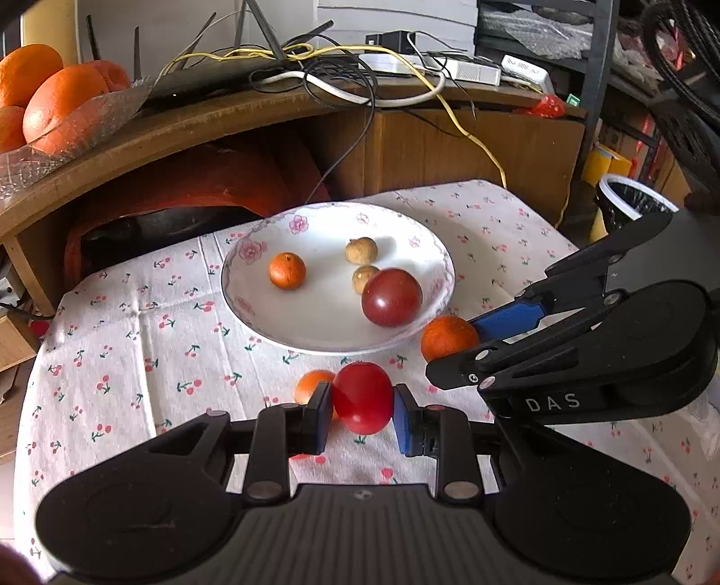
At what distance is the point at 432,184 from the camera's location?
40.6 cm

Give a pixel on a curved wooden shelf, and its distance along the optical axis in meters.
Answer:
[224, 121], 0.234 meters

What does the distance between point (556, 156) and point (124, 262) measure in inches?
25.85

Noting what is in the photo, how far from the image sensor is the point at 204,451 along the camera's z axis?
7.1 centimetres

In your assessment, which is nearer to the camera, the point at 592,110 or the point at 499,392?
the point at 499,392

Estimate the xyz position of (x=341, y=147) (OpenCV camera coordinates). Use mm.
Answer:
(-27, -231, 428)

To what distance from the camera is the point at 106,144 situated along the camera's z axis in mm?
198

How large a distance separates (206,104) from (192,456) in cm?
32.4

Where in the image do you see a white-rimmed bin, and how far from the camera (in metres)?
(630,198), 0.540 metres

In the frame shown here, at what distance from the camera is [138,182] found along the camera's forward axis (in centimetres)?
31.5

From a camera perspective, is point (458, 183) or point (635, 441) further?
point (458, 183)

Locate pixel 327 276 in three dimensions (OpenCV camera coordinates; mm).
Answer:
(-29, -31, 285)

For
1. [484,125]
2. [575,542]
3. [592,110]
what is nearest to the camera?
[575,542]

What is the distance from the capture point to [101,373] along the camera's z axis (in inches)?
8.06

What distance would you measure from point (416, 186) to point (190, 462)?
40.1 centimetres

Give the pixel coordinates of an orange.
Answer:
(311, 384)

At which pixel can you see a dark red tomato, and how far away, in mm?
(391, 296), 220 mm

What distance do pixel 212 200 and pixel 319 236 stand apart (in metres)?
0.123

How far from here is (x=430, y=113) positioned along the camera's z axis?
0.333m

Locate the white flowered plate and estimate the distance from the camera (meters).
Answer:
(245, 306), 0.236 meters

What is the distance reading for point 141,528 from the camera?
4.1 centimetres

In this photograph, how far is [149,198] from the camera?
30.0 cm
